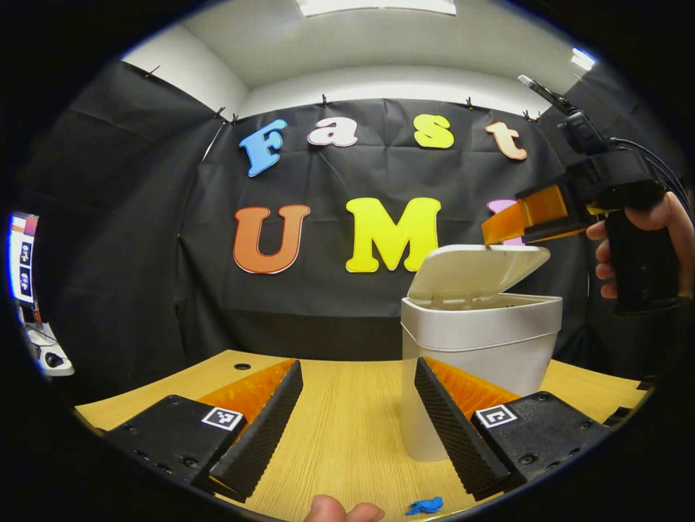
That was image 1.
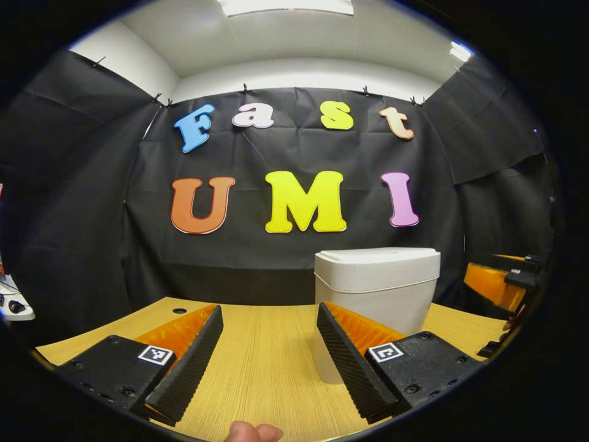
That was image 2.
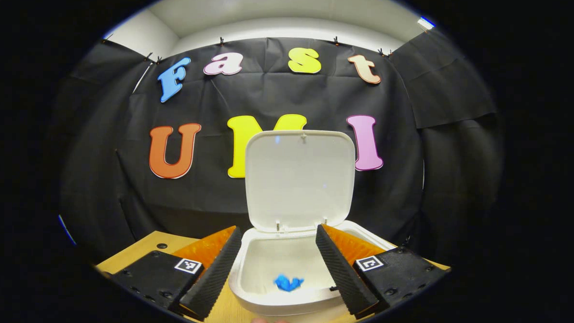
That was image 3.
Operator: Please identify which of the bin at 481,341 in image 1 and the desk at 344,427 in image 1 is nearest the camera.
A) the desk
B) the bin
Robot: B)
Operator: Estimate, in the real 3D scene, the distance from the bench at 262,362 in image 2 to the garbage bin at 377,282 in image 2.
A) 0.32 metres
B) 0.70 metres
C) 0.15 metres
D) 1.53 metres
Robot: A)
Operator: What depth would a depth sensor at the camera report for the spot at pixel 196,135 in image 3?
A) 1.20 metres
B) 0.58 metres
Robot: B)
